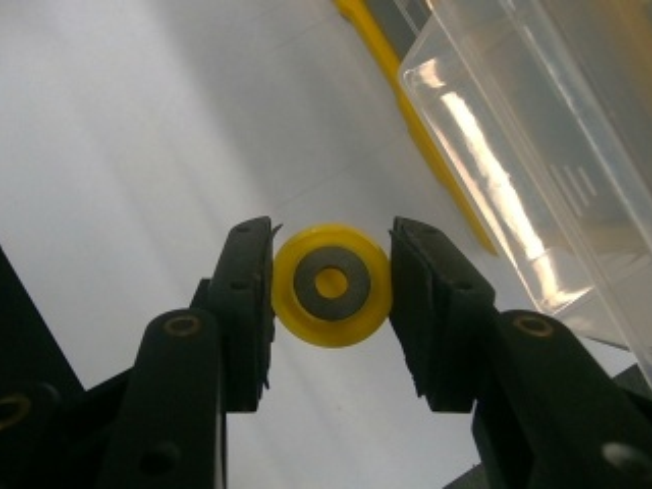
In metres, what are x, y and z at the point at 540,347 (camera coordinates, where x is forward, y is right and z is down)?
(0.068, 0.032, 0.015)

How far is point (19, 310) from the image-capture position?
396 mm

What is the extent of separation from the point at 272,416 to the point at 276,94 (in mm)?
274

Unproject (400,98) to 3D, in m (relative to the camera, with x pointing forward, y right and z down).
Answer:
(0.378, 0.062, -0.123)

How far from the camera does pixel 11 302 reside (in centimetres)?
39.7

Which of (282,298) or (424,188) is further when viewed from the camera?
(424,188)

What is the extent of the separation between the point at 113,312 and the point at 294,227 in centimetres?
16.7

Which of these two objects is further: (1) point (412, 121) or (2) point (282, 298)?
(1) point (412, 121)

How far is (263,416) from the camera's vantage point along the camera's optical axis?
37.1 cm

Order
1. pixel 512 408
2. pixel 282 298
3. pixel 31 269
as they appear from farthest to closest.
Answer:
pixel 31 269, pixel 282 298, pixel 512 408

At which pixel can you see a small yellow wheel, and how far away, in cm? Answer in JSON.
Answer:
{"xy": [331, 284], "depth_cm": 9.7}

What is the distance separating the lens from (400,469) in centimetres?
38.7

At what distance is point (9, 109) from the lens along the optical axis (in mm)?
346

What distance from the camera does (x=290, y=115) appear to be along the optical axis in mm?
379

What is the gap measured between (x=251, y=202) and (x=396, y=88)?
0.156 m

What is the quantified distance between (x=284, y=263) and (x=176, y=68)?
13.09 inches

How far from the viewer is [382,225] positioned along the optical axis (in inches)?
15.29

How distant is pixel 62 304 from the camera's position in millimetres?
348
